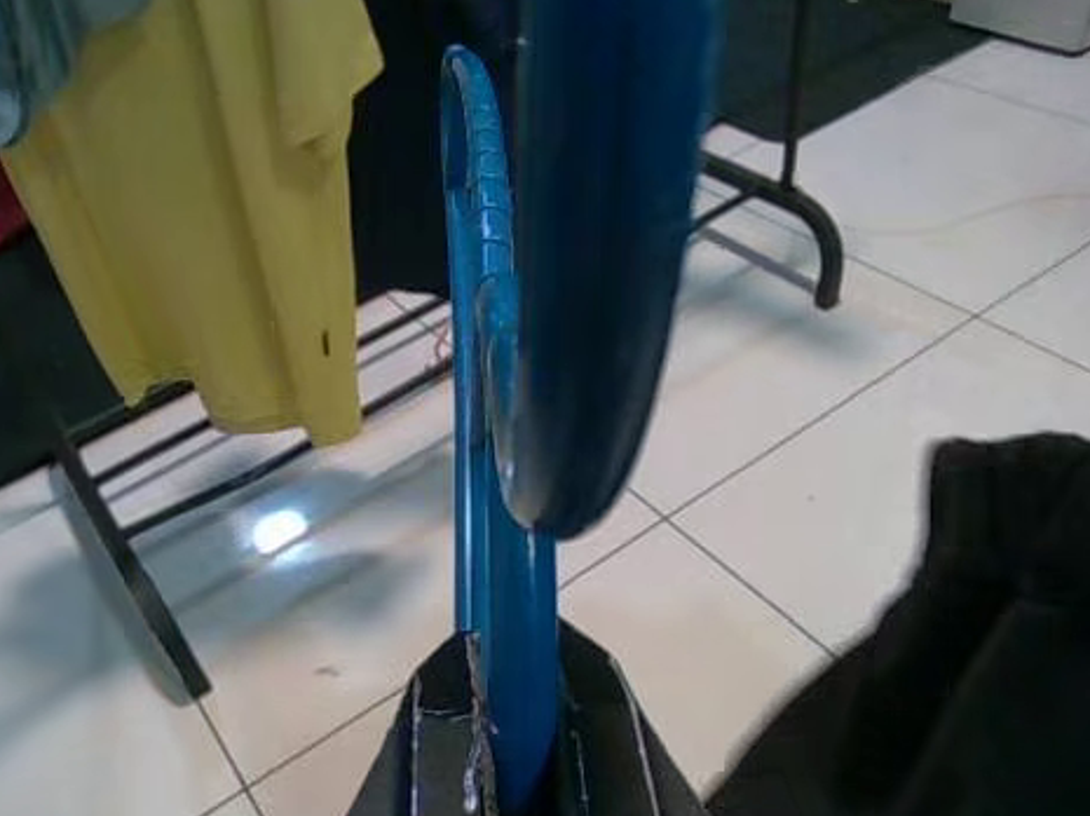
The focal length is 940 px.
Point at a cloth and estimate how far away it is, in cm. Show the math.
Position in the image: (181, 170)
Edge pixels: (14, 179), (348, 196)
Size in the image = sqrt((348 - 14)**2 + (196 - 179)**2) = 334 px
Actual size ~ 26.1 cm
Distance from the camera = focal length * actual size / size in the image = 940 * 26.1 / 334 = 73.5 cm
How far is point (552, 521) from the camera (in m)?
0.062
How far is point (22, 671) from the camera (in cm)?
100.9
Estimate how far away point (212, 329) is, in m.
0.869
